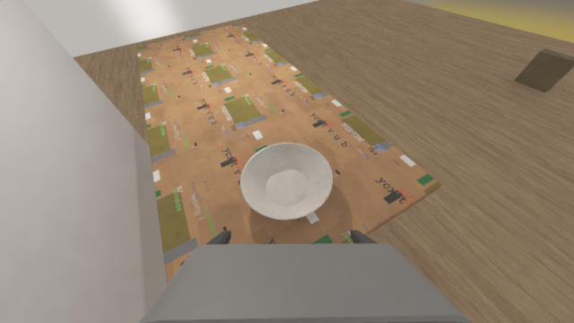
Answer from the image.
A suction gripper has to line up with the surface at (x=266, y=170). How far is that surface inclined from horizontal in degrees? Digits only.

44

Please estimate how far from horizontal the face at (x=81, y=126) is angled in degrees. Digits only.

90

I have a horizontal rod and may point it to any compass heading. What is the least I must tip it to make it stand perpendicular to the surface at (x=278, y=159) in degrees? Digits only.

46

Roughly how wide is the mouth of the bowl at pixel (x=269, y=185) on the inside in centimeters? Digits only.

17.2

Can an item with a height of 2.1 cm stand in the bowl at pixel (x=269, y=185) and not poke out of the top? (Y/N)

Y.

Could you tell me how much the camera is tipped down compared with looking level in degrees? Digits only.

51

